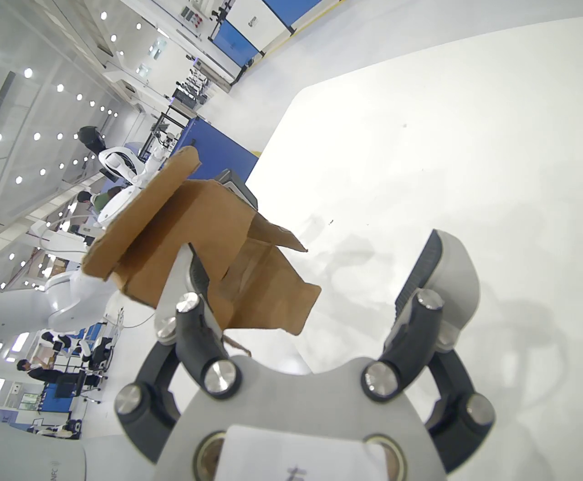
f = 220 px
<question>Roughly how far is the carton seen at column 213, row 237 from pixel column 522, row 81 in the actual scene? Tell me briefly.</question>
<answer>Best guess: 41.8 cm.</answer>
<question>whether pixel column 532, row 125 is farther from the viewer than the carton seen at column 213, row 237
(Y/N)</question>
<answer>Y</answer>
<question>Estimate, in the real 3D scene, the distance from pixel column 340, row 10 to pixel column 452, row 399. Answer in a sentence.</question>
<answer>I'd say 397.7 cm.</answer>
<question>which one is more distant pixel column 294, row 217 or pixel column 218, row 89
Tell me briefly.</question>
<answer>Farther: pixel column 218, row 89</answer>
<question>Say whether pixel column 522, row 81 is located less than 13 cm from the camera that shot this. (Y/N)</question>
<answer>N</answer>
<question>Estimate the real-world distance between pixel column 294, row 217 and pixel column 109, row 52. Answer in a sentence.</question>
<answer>I'd say 714.6 cm.</answer>
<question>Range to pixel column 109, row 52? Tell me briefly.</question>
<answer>446.0 cm from the camera.</answer>
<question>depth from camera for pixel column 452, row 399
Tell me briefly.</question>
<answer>Looks like 6.5 cm.</answer>
